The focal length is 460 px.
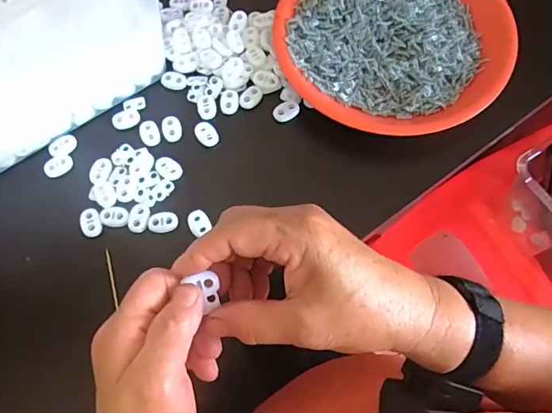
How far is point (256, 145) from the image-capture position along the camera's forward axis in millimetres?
377

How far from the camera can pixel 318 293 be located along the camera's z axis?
0.235 m

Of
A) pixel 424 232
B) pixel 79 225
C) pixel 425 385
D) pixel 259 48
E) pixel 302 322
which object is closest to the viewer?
pixel 302 322

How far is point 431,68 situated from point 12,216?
0.354 m

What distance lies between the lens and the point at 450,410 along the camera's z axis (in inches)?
10.34

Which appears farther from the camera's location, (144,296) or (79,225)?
(79,225)

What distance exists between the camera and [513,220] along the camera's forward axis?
2.101 feet

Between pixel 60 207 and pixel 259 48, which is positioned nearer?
pixel 60 207

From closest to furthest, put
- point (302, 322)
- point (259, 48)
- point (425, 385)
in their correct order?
point (302, 322), point (425, 385), point (259, 48)

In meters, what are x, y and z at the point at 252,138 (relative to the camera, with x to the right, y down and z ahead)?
(-0.019, -0.057, 0.379)

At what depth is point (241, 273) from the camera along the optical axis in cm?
28.4

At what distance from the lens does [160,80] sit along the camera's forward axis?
39.8 cm

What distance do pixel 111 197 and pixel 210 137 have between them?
0.302ft

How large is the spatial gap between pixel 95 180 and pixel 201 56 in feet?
0.456

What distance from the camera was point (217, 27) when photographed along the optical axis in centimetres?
40.5

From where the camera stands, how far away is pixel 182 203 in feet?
1.179

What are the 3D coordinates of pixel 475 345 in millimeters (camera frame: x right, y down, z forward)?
(112, 78, 259)

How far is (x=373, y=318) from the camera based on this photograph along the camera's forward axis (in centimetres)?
23.8

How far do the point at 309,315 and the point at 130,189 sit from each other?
197mm

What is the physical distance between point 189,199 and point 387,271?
0.572 ft

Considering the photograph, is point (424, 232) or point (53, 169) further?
point (424, 232)

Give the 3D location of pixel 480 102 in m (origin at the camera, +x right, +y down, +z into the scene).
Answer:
(0.157, -0.080, 0.354)

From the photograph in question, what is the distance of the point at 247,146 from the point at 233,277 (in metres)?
0.133
